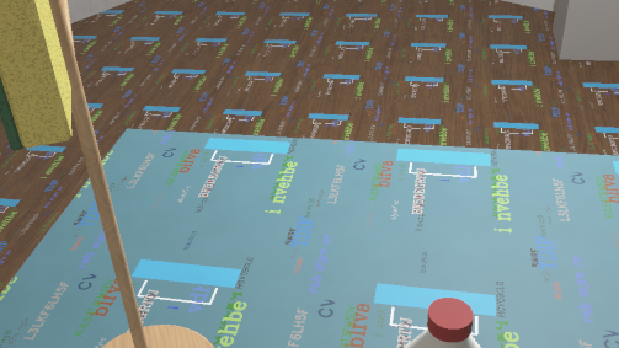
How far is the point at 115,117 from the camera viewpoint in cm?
279.7

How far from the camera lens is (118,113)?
2.82 m

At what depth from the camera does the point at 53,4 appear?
459 mm

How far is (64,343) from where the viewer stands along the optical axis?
731mm

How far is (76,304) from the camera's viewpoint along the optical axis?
2.555 feet

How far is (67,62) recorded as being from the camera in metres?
0.48

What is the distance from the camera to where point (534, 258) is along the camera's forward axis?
0.81 metres

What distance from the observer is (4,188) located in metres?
2.41

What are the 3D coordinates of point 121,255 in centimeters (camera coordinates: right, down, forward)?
(-15.8, 6.8, 58.3)

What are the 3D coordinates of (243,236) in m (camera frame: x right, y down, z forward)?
(-0.082, 0.077, 0.867)

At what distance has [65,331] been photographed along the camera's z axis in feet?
2.44

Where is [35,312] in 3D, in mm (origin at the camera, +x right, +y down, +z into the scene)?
(-305, 155, 770)
